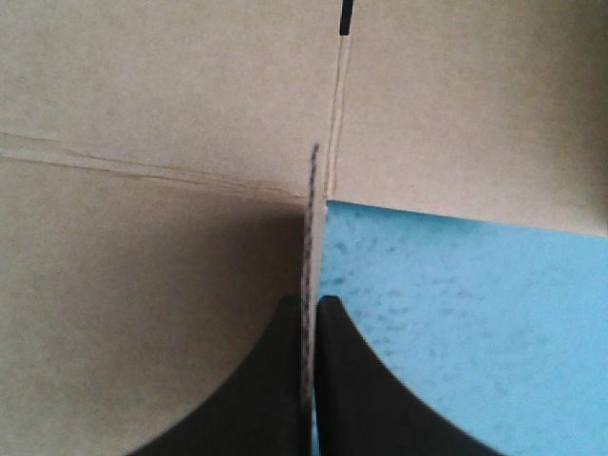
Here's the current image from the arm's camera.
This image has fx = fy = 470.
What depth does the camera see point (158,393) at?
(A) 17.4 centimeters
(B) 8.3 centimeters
(A) 17.4 centimeters
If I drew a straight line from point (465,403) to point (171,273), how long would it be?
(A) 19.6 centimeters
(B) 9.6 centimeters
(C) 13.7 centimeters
(C) 13.7 centimeters
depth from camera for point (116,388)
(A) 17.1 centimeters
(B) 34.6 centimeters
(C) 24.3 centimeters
(A) 17.1 centimeters
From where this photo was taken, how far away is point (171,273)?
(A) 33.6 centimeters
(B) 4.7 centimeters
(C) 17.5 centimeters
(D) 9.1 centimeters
(C) 17.5 centimeters
